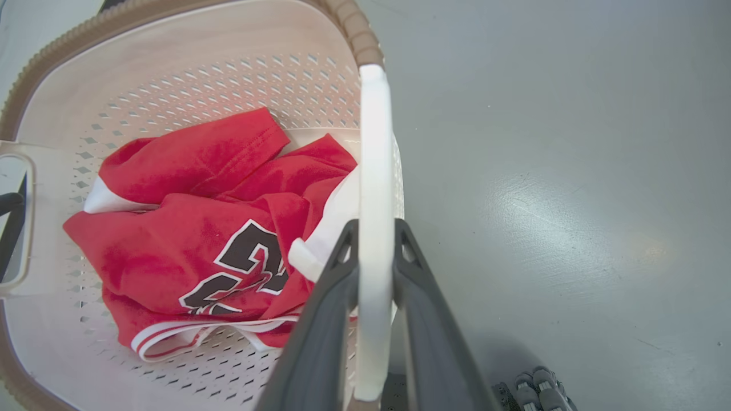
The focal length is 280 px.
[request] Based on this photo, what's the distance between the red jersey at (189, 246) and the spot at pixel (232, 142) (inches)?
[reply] 3.4 in
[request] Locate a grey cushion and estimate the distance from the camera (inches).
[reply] can't see any grey cushion
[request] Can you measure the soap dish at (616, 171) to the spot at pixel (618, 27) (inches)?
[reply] not in frame
